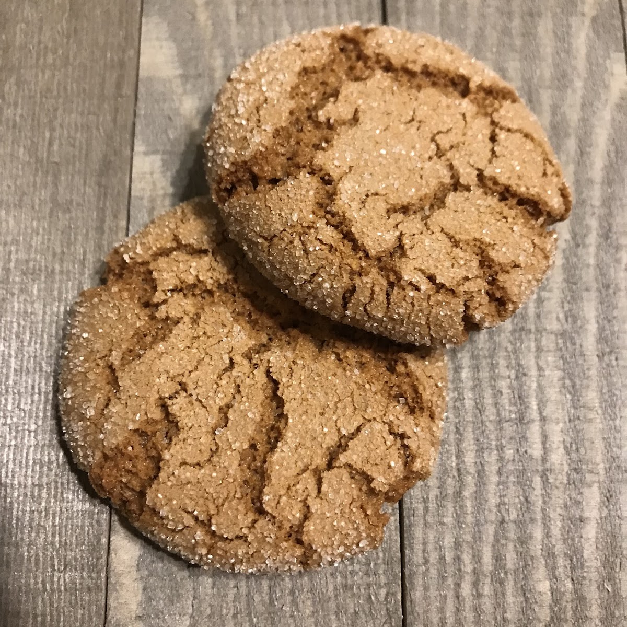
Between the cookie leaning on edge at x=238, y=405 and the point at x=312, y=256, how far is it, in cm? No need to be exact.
Around 3 centimeters
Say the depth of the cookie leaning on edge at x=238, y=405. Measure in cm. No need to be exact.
Around 17 centimeters
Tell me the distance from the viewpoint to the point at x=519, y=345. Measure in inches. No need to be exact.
Around 8 inches
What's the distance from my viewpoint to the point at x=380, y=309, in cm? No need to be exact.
Around 17 centimeters
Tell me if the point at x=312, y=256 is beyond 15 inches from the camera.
No
